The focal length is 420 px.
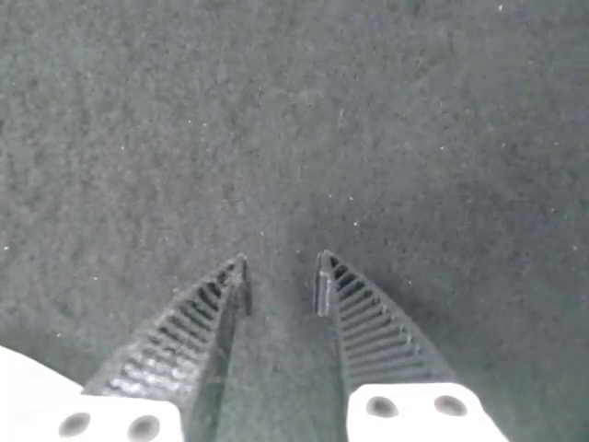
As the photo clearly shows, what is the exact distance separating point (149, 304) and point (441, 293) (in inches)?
3.88

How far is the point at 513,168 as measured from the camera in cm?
13.1

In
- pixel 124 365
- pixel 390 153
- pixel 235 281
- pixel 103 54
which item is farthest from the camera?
pixel 103 54

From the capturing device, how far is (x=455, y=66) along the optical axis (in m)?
0.136

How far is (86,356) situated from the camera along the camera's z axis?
0.494 ft

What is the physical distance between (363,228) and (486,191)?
0.129 ft

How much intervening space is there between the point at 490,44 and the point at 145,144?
0.121 meters

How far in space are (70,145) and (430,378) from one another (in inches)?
5.69

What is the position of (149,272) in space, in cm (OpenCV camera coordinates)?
(-5.0, 2.0, 14.9)

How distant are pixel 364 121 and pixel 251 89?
41mm

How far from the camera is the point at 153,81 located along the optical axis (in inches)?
6.04

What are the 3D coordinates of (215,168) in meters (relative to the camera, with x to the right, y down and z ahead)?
(-0.026, -0.016, 0.147)

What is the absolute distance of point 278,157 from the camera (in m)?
0.143

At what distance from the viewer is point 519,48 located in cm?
13.3

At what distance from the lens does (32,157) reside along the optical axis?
0.523 feet

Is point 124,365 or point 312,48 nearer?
point 124,365

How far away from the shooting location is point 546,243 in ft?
0.418

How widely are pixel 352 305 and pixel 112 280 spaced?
91 millimetres

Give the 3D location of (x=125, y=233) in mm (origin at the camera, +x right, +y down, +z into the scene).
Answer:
(-59, 7, 151)

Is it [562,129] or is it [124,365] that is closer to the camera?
[124,365]

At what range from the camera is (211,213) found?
14.6 centimetres

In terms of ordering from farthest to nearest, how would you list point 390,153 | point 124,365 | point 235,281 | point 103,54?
point 103,54 > point 390,153 > point 235,281 > point 124,365

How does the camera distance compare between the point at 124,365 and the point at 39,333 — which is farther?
the point at 39,333
